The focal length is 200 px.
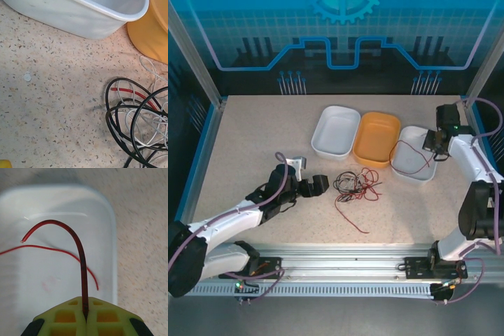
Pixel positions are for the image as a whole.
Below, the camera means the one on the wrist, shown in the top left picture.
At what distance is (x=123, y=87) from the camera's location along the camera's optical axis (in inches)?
9.81

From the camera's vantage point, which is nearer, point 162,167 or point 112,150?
point 112,150

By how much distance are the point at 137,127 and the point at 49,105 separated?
0.109m

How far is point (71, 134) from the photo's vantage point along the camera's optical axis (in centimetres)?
19.7

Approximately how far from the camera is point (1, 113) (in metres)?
0.177

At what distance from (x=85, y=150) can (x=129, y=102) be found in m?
0.085

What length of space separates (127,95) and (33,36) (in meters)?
0.126

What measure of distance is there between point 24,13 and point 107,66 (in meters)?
0.105

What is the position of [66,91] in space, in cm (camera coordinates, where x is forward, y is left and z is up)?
(21.1, 1.8, -0.8)

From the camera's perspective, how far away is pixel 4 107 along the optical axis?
180mm

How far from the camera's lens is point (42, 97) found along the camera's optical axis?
0.198 metres

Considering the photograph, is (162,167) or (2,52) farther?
(162,167)

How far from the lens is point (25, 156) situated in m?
0.172

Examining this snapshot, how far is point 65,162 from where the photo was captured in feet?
0.603

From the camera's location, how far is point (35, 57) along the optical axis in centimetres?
21.0

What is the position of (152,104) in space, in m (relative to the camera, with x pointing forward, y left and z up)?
(0.253, -0.089, -0.026)

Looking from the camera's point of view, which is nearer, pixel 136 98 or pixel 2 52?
pixel 2 52
